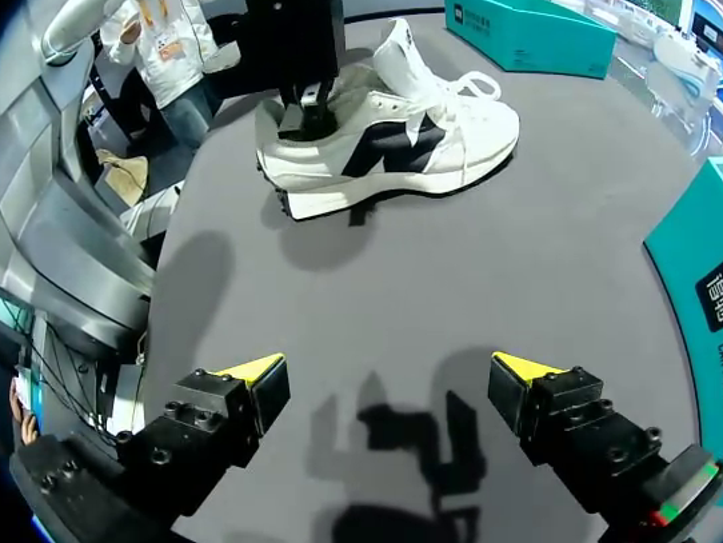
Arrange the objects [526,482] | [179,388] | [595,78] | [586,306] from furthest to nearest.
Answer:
[595,78] > [586,306] > [526,482] > [179,388]

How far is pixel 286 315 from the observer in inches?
10.03

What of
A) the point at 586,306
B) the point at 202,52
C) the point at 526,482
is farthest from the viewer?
the point at 202,52

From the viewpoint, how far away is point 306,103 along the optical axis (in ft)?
0.577

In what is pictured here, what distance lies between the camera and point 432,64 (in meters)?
0.438

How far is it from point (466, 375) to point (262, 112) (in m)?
0.285

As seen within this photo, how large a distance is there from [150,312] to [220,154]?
28.6 centimetres

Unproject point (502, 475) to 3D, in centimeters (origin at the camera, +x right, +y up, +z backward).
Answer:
(10.1, -15.9, -15.4)

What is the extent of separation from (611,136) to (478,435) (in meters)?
0.465

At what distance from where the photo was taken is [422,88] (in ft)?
0.679

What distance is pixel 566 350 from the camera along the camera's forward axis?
18.4 centimetres

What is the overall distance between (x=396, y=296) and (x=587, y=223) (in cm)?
22.1

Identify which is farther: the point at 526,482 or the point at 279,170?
the point at 279,170

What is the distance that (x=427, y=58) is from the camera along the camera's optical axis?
458 millimetres

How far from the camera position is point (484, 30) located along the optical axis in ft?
1.264

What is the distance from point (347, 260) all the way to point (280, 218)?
0.104m

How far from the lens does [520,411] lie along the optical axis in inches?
3.06

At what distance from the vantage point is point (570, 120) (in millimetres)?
303

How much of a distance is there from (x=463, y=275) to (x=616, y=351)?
0.552 feet

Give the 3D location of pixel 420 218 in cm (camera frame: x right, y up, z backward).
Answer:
(5.8, 5.3, -27.3)

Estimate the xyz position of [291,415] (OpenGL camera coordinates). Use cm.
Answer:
(-6.1, -12.1, -21.1)

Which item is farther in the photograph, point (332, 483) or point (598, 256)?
point (598, 256)
